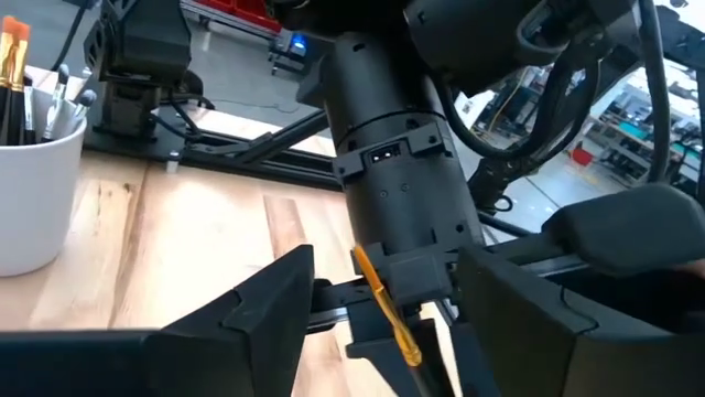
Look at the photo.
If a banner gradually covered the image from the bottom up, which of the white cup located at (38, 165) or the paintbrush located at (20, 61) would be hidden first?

the white cup

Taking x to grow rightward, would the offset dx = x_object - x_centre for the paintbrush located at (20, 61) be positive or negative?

negative

